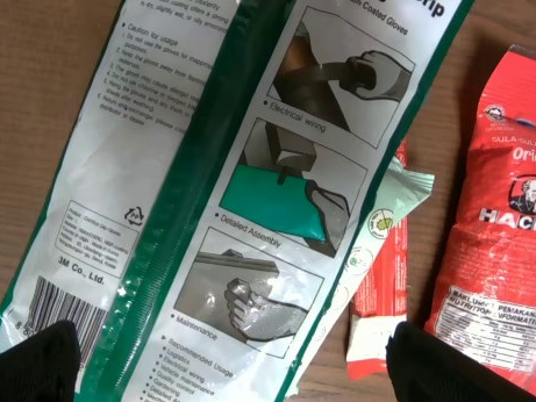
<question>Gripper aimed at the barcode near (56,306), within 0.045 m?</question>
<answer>No.</answer>
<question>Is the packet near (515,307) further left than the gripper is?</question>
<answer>No.</answer>
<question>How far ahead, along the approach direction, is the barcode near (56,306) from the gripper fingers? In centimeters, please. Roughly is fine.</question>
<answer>6</answer>
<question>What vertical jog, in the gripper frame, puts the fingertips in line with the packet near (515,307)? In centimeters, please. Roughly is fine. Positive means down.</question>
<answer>4</answer>
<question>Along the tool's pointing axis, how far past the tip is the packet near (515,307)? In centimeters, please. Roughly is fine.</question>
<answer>6</answer>
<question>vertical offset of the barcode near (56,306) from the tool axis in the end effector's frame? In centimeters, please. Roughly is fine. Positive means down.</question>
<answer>4</answer>
